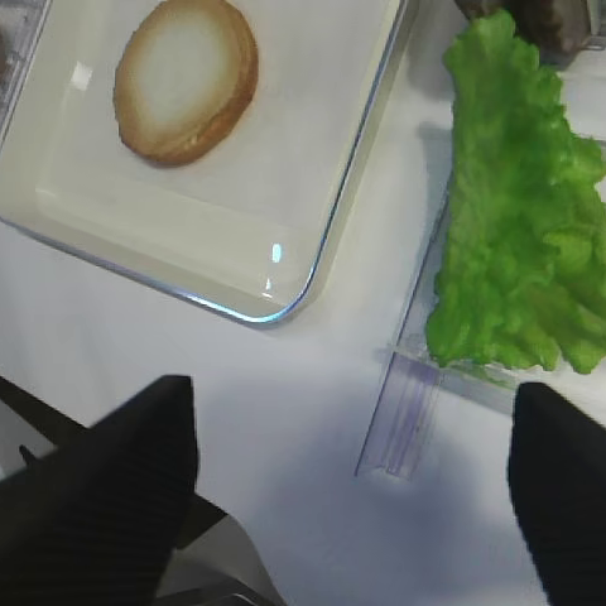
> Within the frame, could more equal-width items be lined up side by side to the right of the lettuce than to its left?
No.
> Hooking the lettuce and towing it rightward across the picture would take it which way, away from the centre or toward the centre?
Away from the centre.
